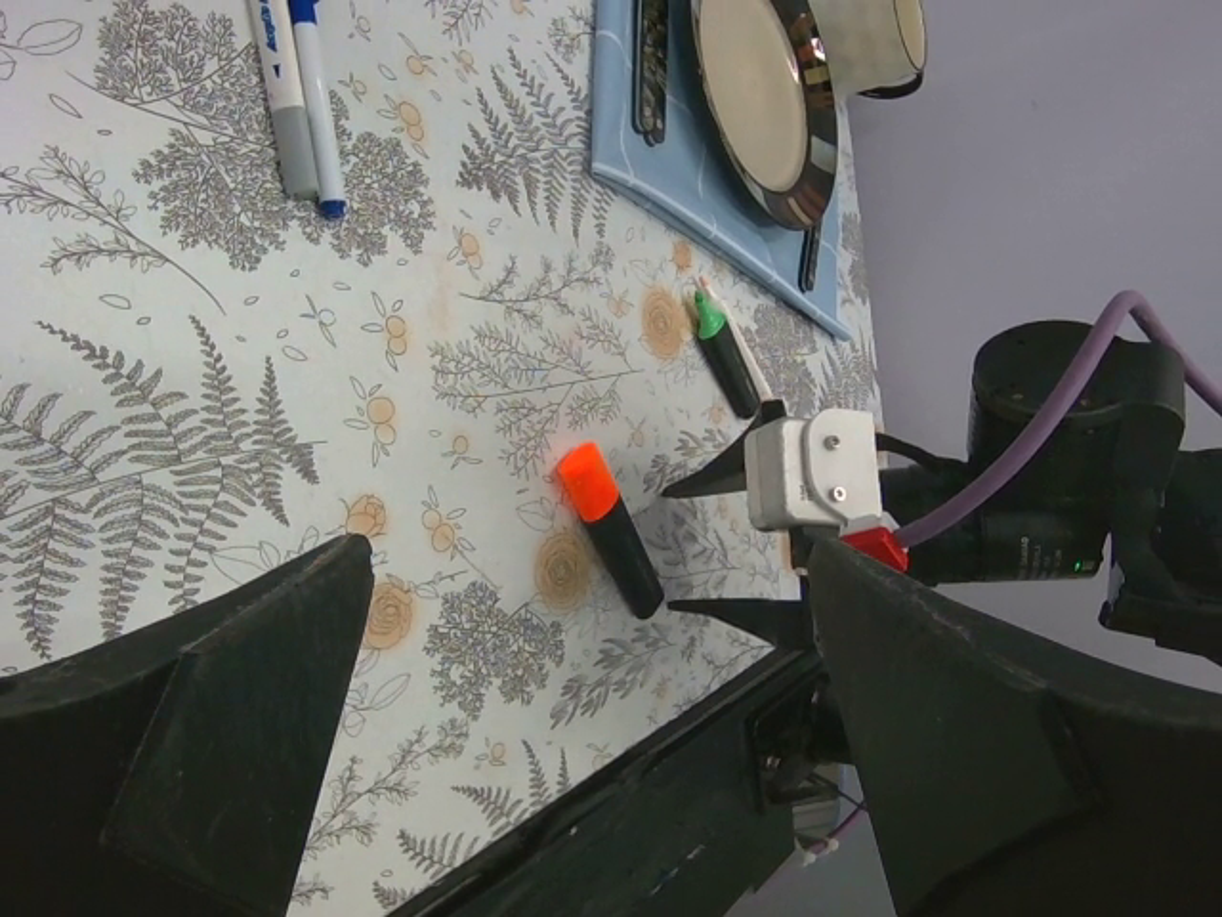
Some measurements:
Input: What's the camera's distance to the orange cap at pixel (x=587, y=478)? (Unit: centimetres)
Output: 37.7 centimetres
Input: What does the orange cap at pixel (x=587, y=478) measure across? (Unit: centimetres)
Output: 2.5 centimetres
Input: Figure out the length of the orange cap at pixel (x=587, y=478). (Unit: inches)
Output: 1.4 inches
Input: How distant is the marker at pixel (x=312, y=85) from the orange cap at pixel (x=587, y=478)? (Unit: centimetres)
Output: 20.6 centimetres
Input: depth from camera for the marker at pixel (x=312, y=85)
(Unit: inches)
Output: 11.0 inches
